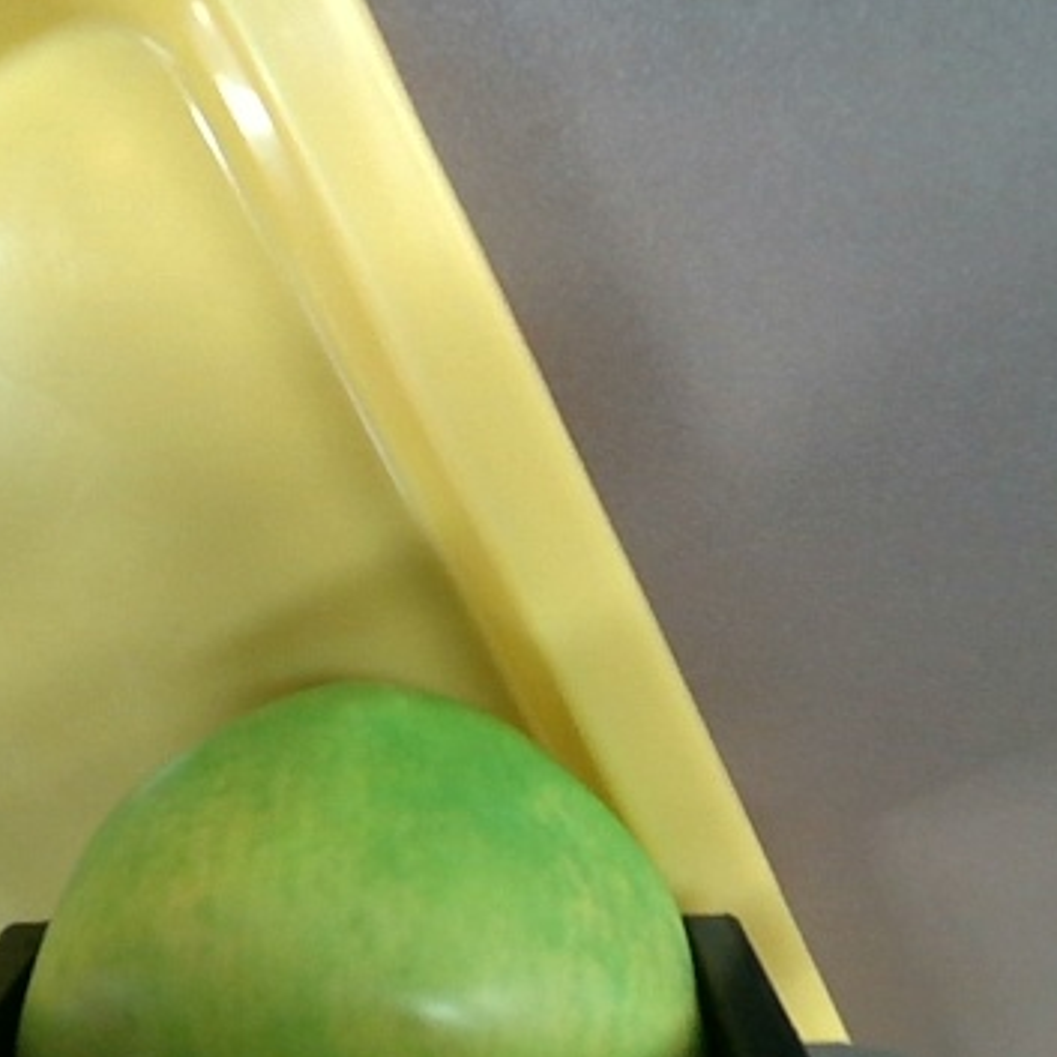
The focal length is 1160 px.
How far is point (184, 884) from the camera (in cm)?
11.6
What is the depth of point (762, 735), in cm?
18.0
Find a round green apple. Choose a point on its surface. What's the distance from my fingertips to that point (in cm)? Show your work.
Where the fingertips would meet: pixel (373, 950), depth ≈ 16.4 cm
Round green apple: pixel (354, 989), depth ≈ 10.8 cm
Ahead = object depth - fingertip depth = 10.8 - 16.4 = -5.6 cm
Right of the fingertips ≈ 0.2 cm
Down from the fingertips ≈ -1.7 cm
Straight-line distance = √(ahead² + right² + down²) = √((-5.6)² + 0.2² + (-1.7)²) = 5.9 cm
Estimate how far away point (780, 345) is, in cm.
16.1
